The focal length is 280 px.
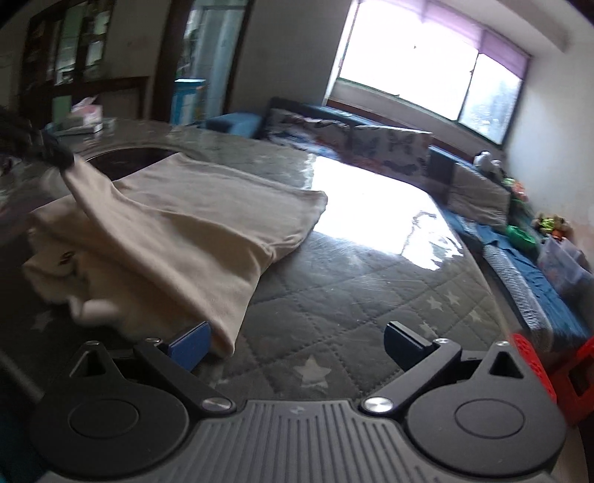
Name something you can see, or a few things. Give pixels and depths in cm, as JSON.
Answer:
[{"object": "tissue box", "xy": [87, 113], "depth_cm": 52.1}]

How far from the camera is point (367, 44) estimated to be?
2124 millimetres

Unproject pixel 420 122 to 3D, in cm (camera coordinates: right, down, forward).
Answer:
(124.6, -134.9, 233.0)

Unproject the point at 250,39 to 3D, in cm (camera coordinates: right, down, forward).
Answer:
(-37.9, -177.5, 170.8)

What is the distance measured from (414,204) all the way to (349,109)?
6.693 feet

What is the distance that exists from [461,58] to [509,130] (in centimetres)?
97.1

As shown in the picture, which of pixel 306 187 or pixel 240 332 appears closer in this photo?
pixel 240 332

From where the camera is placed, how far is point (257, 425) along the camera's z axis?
0.050 metres

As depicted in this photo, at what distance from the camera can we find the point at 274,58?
5.873 ft

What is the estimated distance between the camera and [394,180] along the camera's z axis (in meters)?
0.648

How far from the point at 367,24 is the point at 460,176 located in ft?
6.019

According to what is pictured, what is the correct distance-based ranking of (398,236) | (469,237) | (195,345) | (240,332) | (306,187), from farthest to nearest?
(469,237) → (306,187) → (398,236) → (240,332) → (195,345)

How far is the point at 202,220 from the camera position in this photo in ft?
0.797

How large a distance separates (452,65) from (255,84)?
2.069 meters

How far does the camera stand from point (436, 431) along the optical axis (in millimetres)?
44

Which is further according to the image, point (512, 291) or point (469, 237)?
point (469, 237)

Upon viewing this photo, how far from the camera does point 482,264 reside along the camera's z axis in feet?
4.798

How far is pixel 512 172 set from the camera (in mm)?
2125
